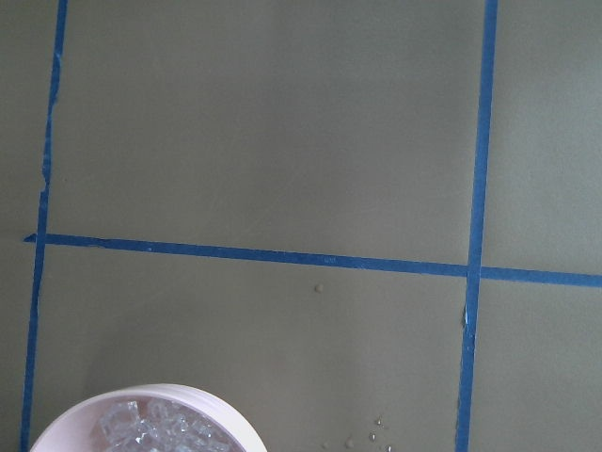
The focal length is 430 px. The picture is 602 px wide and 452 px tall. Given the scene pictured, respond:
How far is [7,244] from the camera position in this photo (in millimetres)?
429

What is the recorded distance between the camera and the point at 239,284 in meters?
0.394

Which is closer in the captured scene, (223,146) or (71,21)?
(223,146)

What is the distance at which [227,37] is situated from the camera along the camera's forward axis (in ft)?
1.318

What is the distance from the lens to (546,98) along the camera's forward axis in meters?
0.361

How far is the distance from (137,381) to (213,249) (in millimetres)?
143

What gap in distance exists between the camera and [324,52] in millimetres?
388

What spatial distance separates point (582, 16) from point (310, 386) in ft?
1.271

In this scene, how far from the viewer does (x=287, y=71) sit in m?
0.393

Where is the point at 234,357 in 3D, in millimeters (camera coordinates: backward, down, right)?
(-392, 120, -61)

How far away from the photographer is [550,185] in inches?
14.11

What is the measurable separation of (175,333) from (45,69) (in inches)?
11.42

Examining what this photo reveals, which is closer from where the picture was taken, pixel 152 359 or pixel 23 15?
pixel 152 359

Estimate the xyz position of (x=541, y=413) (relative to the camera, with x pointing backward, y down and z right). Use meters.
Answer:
(-0.355, 0.155, 0.196)

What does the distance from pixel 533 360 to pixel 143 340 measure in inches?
13.46

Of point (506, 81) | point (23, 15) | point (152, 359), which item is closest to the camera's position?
point (506, 81)

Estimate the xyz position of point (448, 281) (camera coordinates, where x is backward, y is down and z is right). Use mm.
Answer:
(-368, 48, 123)

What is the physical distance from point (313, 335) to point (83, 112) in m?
0.306

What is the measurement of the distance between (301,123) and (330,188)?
6.4cm

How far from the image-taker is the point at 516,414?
14.06 inches

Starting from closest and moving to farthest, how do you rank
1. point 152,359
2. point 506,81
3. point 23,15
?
point 506,81 < point 152,359 < point 23,15

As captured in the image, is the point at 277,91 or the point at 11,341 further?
the point at 11,341

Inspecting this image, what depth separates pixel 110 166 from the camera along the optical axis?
0.416 metres
